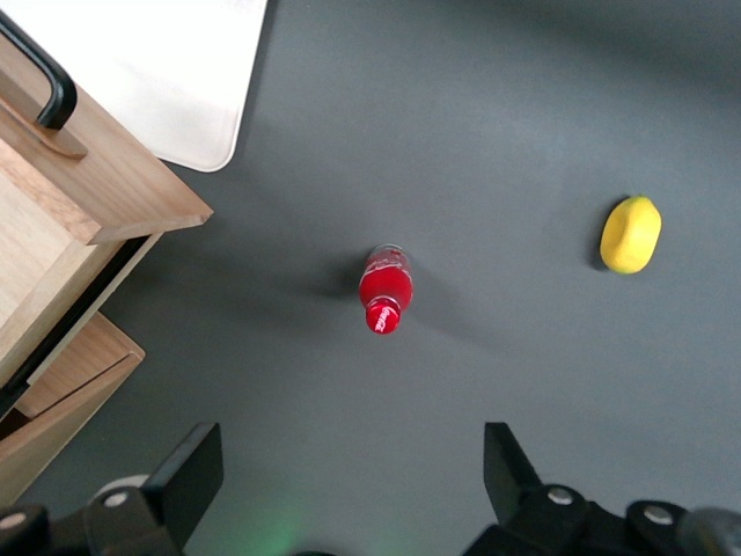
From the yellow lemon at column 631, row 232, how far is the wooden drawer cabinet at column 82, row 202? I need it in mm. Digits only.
491
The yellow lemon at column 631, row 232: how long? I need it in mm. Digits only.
84
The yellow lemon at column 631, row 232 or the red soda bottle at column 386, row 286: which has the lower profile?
yellow lemon
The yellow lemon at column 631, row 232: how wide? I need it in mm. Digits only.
56
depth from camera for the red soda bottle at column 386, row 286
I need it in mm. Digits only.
398
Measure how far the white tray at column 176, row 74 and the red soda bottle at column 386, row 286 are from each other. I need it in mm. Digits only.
349
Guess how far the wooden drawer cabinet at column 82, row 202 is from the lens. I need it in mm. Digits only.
237
